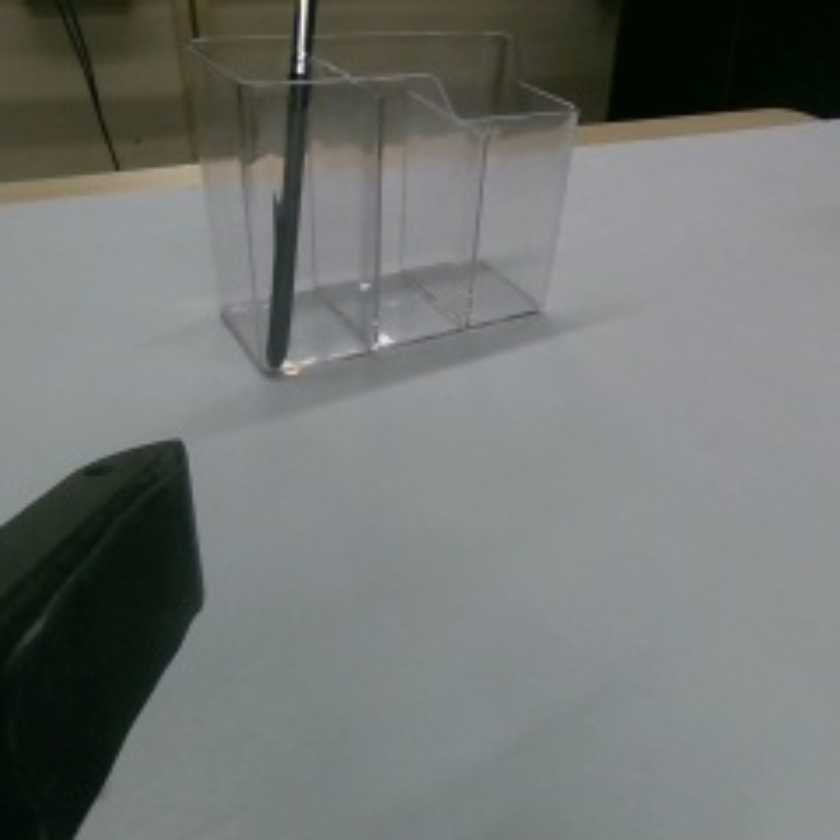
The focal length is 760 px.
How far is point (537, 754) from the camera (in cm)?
16.7
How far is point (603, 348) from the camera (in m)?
0.310
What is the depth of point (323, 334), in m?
0.270
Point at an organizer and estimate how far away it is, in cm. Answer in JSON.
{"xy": [435, 138], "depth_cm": 25.1}
